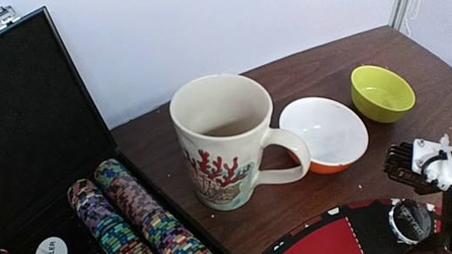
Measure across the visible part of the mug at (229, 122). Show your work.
True size ~ 12.7 cm
Edge pixels: (208, 76), (258, 185)
Apparent size = sqrt((258 - 208)**2 + (185 - 76)**2) = 120 px
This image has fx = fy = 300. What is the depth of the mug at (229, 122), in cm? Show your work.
Depth = focal length * true size / apparent size = 300 * 12.7 / 120 = 31.8 cm
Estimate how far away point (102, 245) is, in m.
0.299
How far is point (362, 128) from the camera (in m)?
0.345
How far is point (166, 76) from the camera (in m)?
0.452
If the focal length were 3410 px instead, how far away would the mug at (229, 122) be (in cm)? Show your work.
Depth = focal length * true size / apparent size = 3410 * 12.7 / 120 = 360.9 cm
